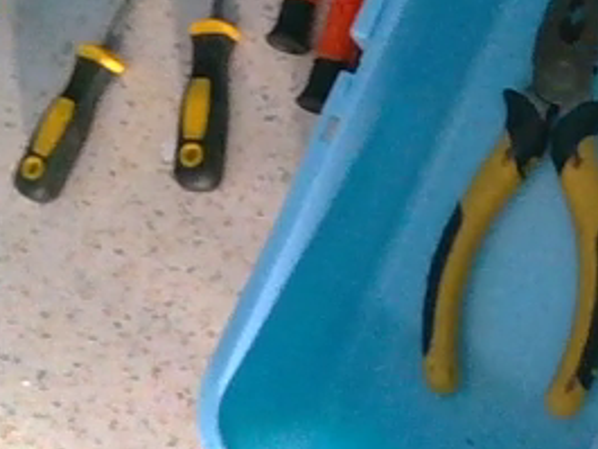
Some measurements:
In this picture, how far from the camera is the loose screwdrivers at (201,109) in mm?
312 mm

is the blue box at (355,395) further away than 500 mm from cam
no

What's the camera depth reading for point (427,445) in mm?
272 mm

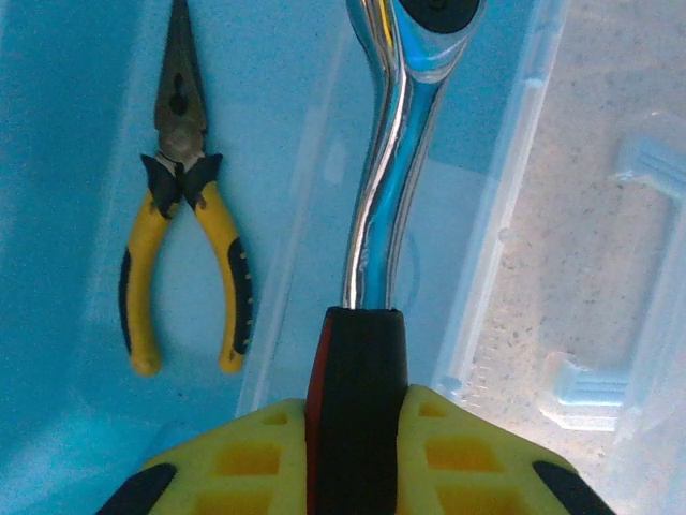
In this picture, how far from the camera is the chrome ratchet at (381,205) in mm?
86 mm

is point (373,176) further away than 41 mm from cam
yes

What's the camera depth reading for point (351,336) in mm?
87 mm

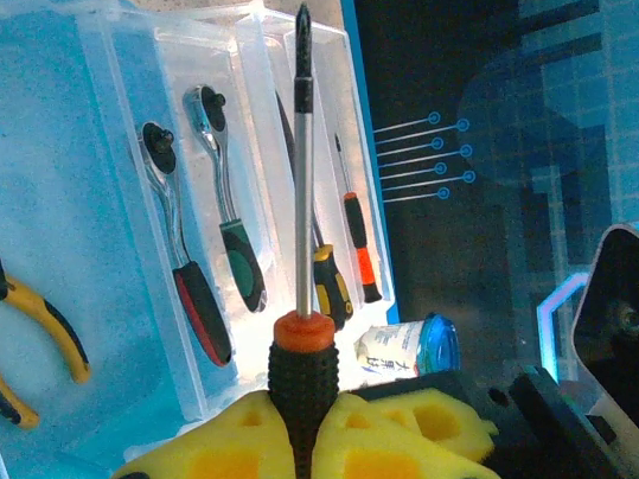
In this picture, how far from the camera is point (248,264) in mm?
305 mm

is point (595,236) further away than 1000 mm from cam
no

What's the camera depth reading for point (24,25) in mm?
245 mm

